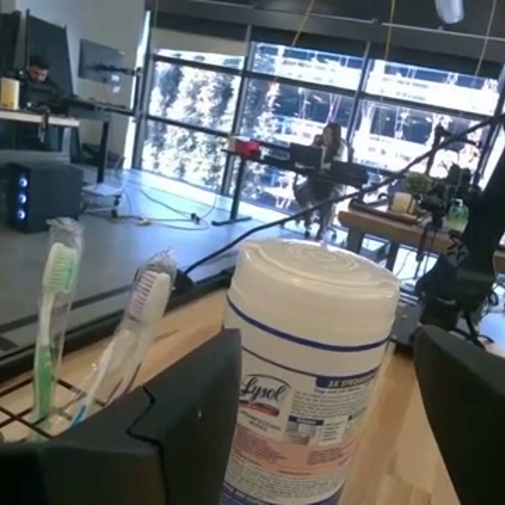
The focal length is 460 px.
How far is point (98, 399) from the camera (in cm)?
25.5
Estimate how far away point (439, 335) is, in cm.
9.7
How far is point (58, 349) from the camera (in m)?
0.297
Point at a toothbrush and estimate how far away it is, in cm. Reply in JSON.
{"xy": [59, 275], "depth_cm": 28.8}
